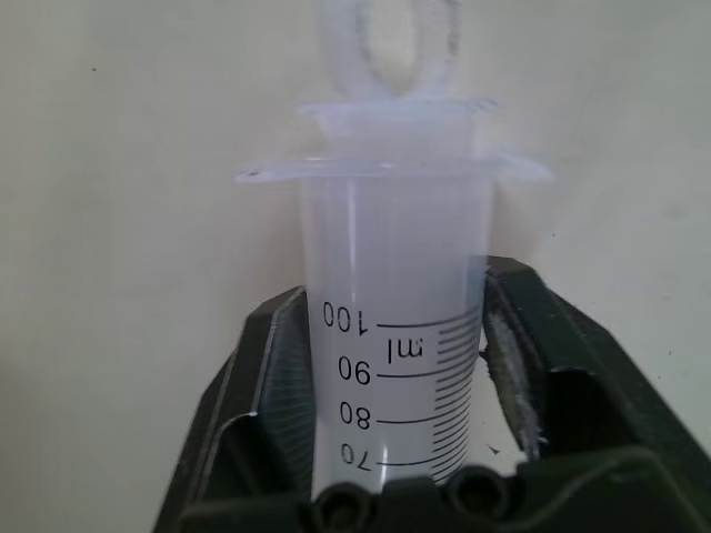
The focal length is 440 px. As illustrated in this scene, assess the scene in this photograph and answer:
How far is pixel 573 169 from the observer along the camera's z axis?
0.310 ft

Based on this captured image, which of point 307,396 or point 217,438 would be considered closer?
point 217,438

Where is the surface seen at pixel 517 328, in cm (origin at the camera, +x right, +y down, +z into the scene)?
(2.7, 1.0, 7.1)

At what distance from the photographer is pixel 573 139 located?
0.093 m

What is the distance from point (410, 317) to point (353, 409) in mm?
22

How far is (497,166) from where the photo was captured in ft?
0.261

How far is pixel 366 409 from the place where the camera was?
0.280 ft

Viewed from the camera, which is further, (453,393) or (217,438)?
(453,393)

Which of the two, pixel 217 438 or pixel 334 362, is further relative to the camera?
pixel 334 362

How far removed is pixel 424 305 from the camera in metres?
0.080

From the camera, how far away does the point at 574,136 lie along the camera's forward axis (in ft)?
0.306

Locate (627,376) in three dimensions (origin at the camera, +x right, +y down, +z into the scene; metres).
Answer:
(0.040, 0.016, 0.063)

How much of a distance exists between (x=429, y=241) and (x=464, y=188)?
0.011 metres

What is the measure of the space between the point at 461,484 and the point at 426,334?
27 mm

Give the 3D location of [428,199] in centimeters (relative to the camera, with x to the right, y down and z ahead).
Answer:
(1.3, -1.1, 7.6)

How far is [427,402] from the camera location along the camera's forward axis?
8.6 cm

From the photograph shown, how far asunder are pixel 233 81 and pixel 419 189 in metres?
0.048

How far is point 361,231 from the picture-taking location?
77 mm

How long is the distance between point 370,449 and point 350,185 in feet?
0.171

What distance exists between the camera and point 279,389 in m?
0.071
